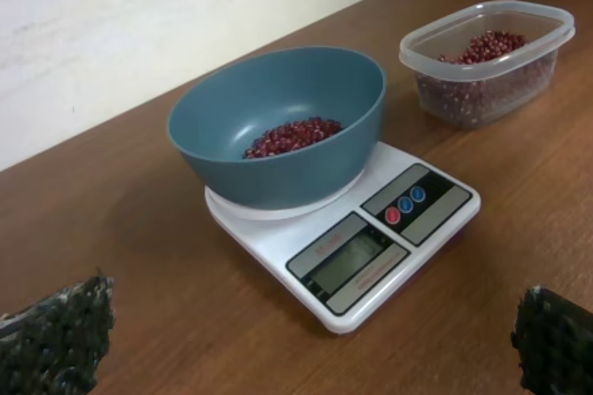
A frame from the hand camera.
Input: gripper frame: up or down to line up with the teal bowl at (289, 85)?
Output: Move the gripper down.
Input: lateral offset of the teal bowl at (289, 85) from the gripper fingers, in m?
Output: From here, 0.031 meters to the left.
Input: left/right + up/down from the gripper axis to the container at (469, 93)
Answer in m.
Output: It's 0.132 meters to the right and 0.052 meters down.
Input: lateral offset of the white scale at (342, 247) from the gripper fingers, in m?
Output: From here, 0.015 meters to the right.
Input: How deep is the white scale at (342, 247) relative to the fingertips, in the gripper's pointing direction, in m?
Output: Around 0.175 meters forward.
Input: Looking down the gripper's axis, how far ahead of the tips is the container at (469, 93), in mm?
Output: Still 304 millimeters.
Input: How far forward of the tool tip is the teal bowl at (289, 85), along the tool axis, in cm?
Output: About 32.5 centimeters.
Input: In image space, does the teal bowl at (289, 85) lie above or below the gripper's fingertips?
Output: In the image, the teal bowl at (289, 85) is above the gripper's fingertips.
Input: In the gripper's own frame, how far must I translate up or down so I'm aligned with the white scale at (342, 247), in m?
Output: The gripper should go 0.122 meters down.
